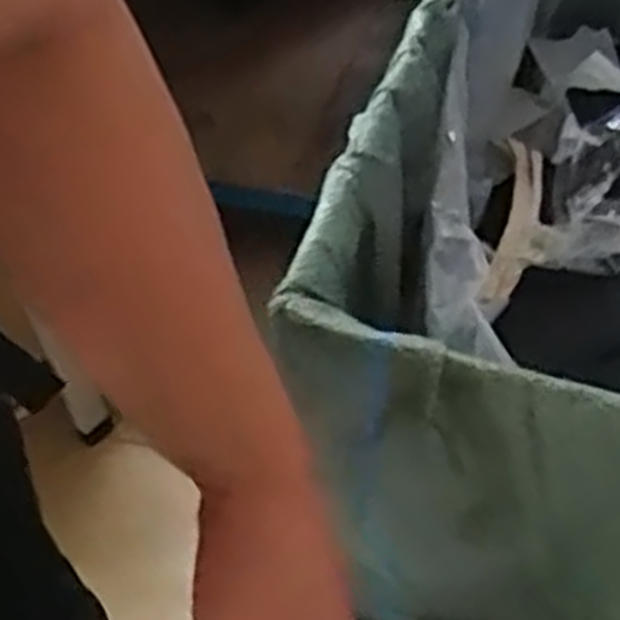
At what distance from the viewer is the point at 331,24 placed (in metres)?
1.792

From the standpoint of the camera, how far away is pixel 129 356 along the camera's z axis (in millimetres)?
407

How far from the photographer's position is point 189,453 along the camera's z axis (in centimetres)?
40.4

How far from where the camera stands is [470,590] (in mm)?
561

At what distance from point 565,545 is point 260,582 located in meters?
0.189

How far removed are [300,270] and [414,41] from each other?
0.218 meters

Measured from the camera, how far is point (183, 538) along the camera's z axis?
130.9cm

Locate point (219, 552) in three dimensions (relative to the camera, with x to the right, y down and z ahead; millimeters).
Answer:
(-36, 98, 398)

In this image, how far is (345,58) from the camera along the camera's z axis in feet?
5.823

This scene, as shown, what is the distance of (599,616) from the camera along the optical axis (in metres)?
0.519

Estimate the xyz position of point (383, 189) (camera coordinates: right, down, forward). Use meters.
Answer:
(0.045, -0.071, 0.615)

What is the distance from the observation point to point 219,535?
39.7 cm

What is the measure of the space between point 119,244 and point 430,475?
20.6 centimetres

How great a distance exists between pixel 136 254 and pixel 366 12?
1470mm

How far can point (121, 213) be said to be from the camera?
1.328 feet

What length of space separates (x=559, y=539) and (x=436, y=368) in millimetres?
116

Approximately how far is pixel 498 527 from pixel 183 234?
0.742 ft

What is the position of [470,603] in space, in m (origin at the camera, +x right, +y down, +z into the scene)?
(0.095, 0.175, 0.573)
